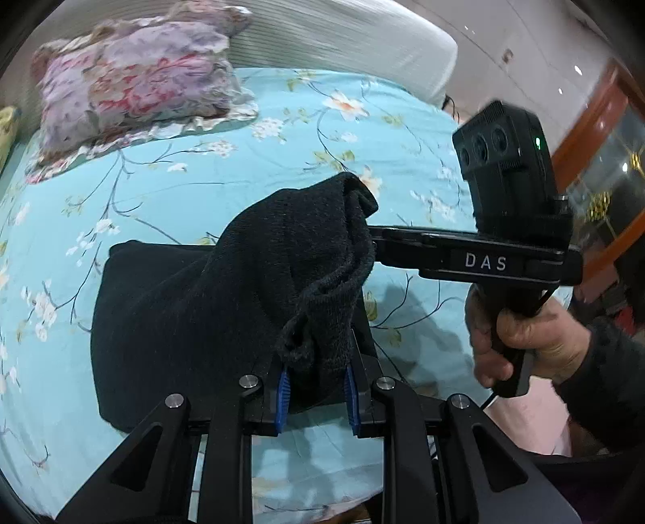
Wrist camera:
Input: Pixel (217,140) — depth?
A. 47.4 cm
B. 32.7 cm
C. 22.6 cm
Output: B
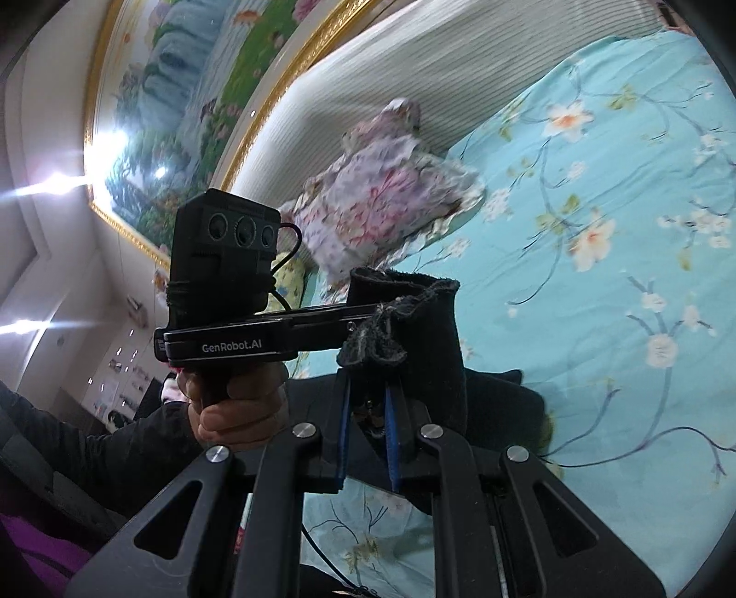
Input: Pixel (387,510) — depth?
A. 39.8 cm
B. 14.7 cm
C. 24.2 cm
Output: C
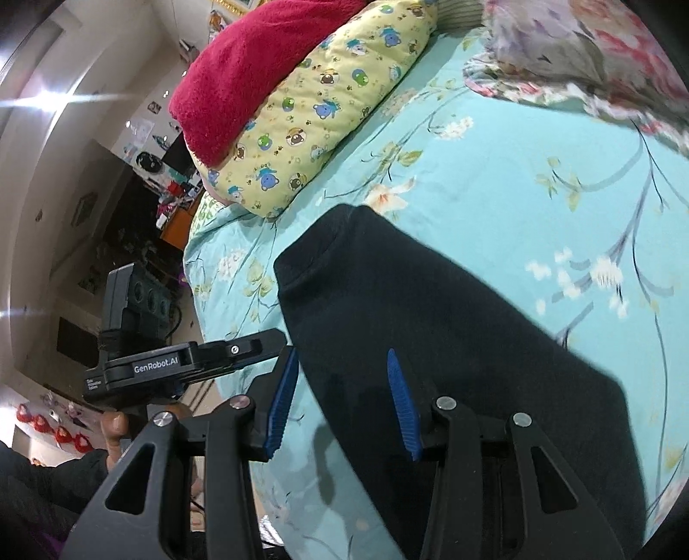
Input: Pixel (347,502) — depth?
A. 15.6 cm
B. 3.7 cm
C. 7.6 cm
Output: A
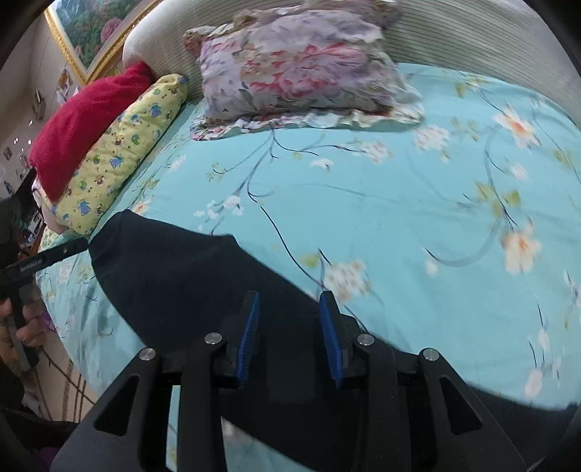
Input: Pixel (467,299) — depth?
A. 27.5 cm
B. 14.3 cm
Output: B
